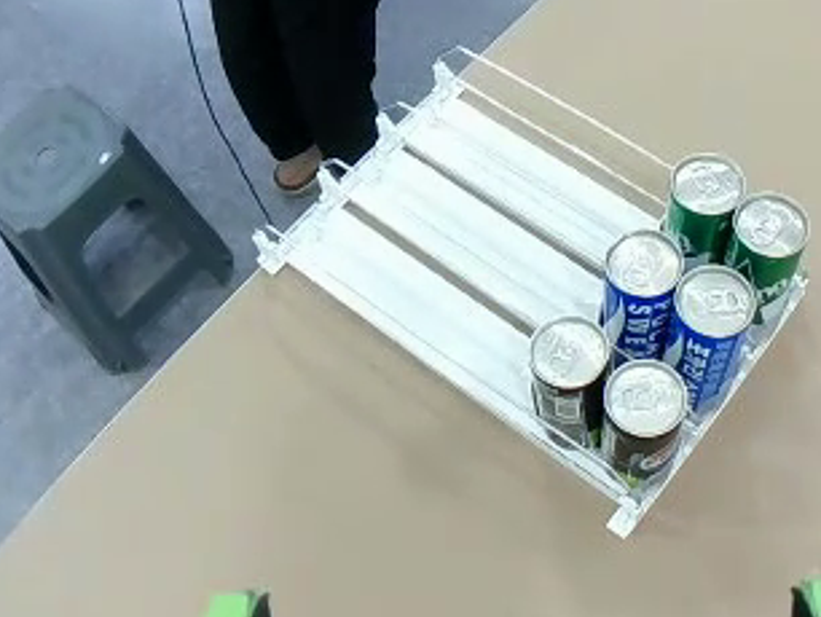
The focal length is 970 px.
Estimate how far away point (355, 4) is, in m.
1.390
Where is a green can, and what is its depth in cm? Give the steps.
Position in the image: (765, 248)
Endpoints: (732, 247), (799, 263)
Apparent size = √((799 - 732)² + (263 - 247)²) = 69 px
Actual size ≈ 4.7 cm
Depth = focal length · actual size / apparent size = 970 · 4.7 / 69 = 66.1 cm
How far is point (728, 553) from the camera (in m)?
0.667
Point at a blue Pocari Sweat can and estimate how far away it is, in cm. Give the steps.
Position in the image: (642, 269)
Endpoints: (605, 292), (672, 297)
Apparent size = √((672 - 605)² + (297 - 292)²) = 67 px
Actual size ≈ 4.3 cm
Depth = focal length · actual size / apparent size = 970 · 4.3 / 67 = 62.3 cm
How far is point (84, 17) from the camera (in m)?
2.234
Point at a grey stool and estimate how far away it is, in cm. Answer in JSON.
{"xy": [63, 167], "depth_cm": 146.6}
